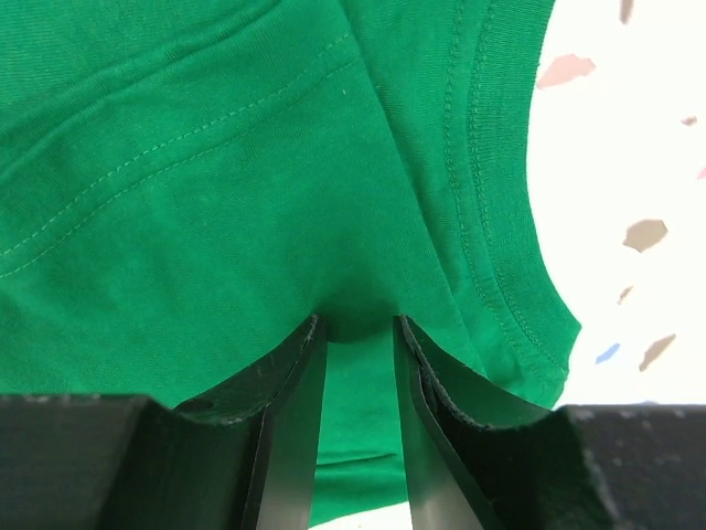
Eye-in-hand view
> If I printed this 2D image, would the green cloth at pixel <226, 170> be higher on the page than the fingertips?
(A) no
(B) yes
(B)
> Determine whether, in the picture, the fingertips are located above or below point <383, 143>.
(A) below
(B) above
(A)
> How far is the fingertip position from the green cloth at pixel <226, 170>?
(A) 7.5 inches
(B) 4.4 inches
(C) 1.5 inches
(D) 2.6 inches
(D)
